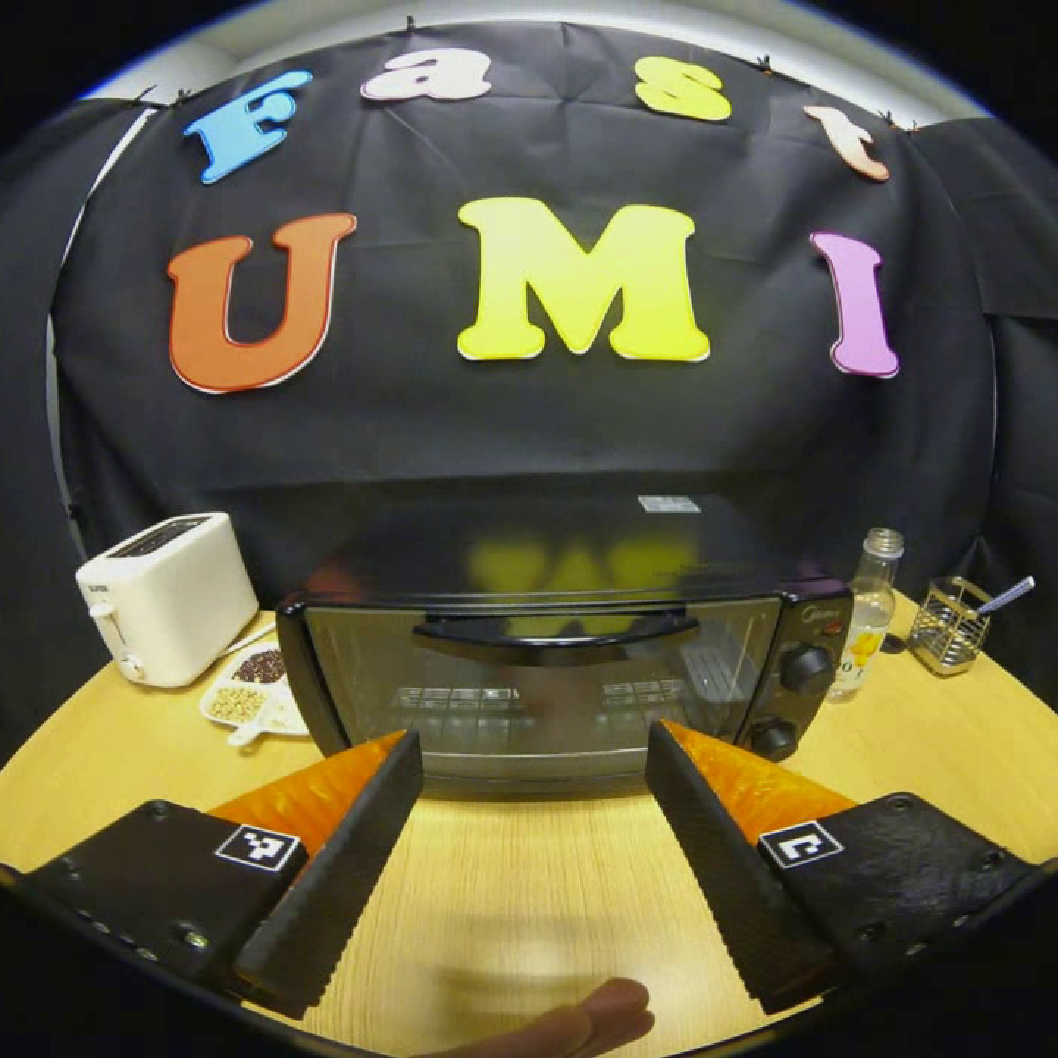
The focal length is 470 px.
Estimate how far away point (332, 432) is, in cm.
53.0
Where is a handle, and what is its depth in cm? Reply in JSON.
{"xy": [468, 637], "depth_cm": 20.4}
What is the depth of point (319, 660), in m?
0.223
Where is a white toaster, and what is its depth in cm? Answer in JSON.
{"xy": [168, 592], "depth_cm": 34.8}
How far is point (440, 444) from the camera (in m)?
0.548
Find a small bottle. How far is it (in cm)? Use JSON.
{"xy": [873, 585], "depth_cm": 31.4}
